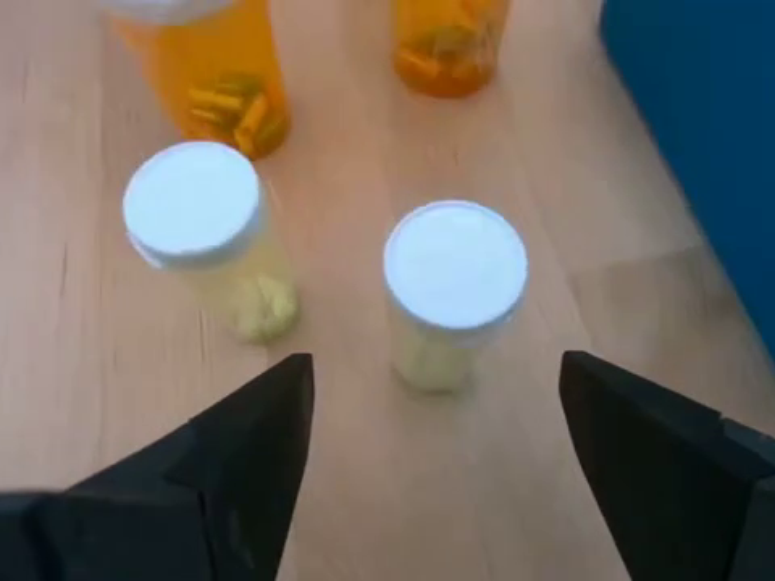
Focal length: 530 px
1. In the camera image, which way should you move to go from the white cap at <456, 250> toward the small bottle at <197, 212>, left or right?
left
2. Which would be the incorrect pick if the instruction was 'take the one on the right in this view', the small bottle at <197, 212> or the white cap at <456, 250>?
the small bottle
